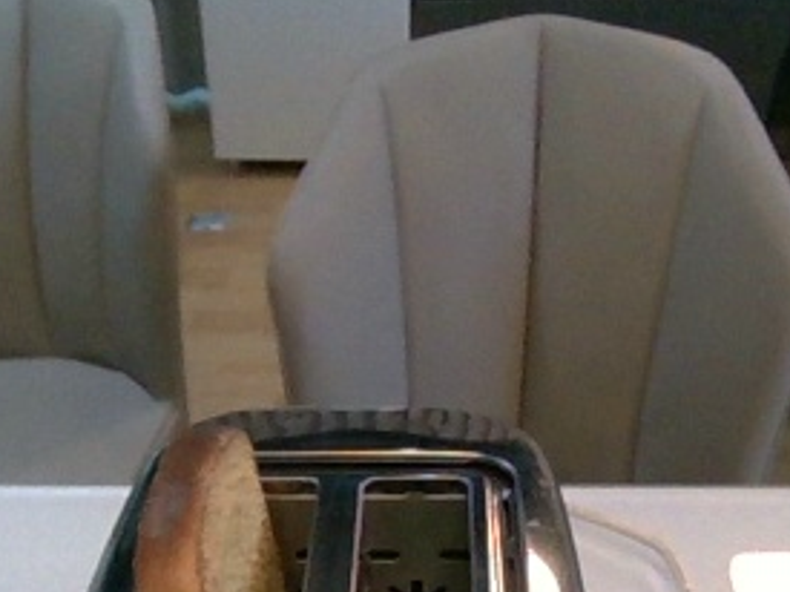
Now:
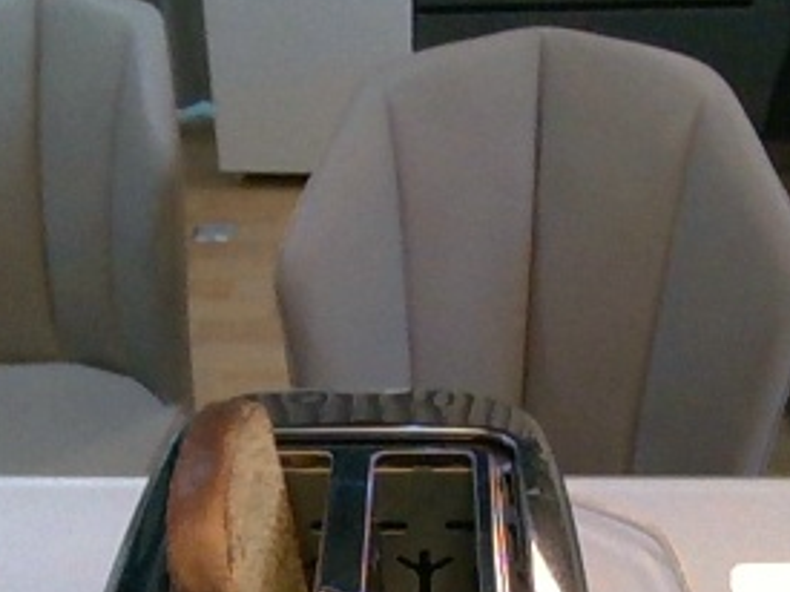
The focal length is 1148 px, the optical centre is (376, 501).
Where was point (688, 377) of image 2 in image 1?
[691, 376]
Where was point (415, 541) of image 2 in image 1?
[407, 571]
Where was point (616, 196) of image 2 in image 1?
[618, 190]
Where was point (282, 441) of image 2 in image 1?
[265, 465]
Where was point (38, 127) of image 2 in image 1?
[26, 118]
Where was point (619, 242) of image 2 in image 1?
[621, 237]
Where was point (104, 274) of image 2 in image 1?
[95, 268]
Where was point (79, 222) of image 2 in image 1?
[68, 215]
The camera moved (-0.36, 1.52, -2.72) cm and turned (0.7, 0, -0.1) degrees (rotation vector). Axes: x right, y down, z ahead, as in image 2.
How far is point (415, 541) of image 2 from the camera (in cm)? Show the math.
Match in image 1: (407, 571)
Lens distortion: small
Without the rotation = (407, 571) rotated by (-0.7, 0, 0.1) degrees = (407, 585)
Disparity in y = 585 - 541 = 44 px
Pixels from centre = 585 - 501 = 84 px
Depth = (focal length * move down - pixels from centre * move ahead) / disparity = (1148 * 1.52 - 84 * (-2.72)) / 44 = (1744.96 - (-228.48)) / 44 = 1973.44 / 44 = 44.9 cm
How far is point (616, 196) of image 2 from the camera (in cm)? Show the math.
Match in image 1: (618, 190)
Lens distortion: small
Without the rotation = (618, 190) rotated by (-0.7, 0, 0.1) degrees = (618, 205)
Disparity in y = 205 - 196 = 9 px, too small to triangulate
Depth by eye ~ 106.8 cm
